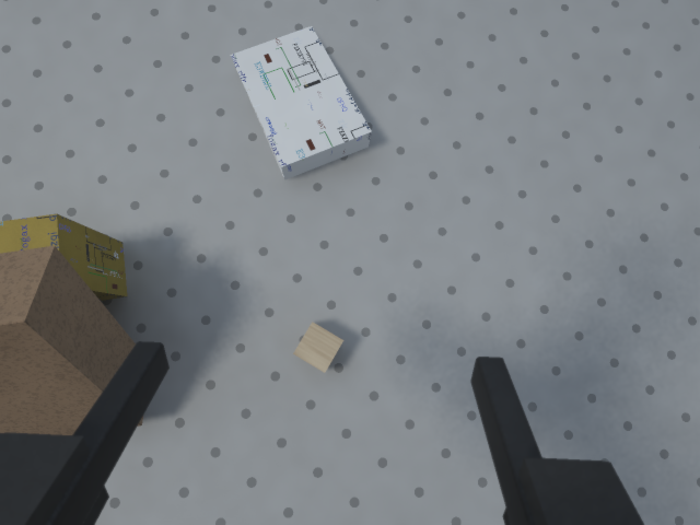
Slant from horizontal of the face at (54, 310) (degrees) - 90 deg
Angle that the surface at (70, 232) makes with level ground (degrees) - 90 deg
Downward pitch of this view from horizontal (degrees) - 80 deg
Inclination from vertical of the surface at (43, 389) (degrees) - 32 deg
